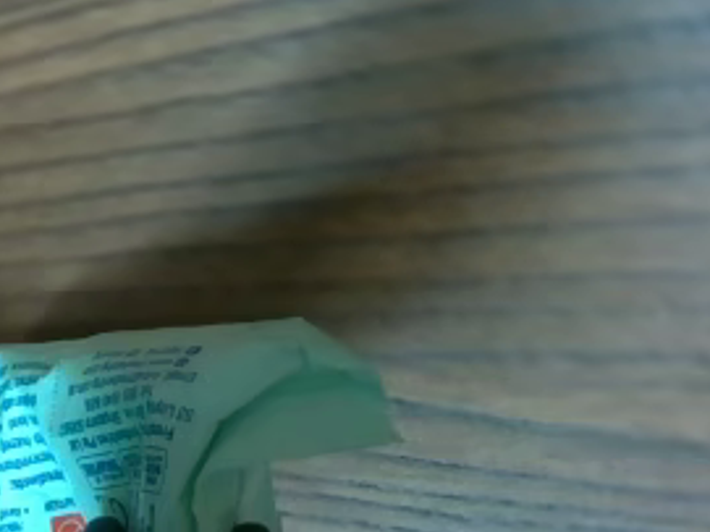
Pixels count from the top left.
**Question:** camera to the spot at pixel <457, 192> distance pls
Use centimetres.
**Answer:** 15.2

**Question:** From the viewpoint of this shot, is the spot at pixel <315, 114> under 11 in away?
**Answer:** yep

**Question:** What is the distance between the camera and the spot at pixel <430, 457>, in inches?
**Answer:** 6.4

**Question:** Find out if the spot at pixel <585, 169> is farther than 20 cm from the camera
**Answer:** nope

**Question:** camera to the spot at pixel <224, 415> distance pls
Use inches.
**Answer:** 3.8

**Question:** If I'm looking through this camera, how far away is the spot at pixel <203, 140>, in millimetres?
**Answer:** 158

